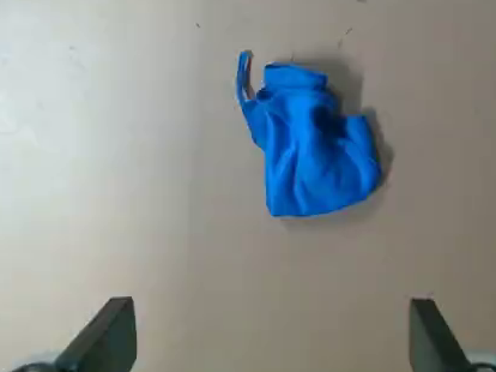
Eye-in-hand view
In the wrist camera frame, the gripper points at the blue cloth wad by going up.
In the gripper's forward direction, the gap from the tips to the blue cloth wad measures 249 mm.
To line the gripper up with the blue cloth wad, it needs to move 16 mm right.
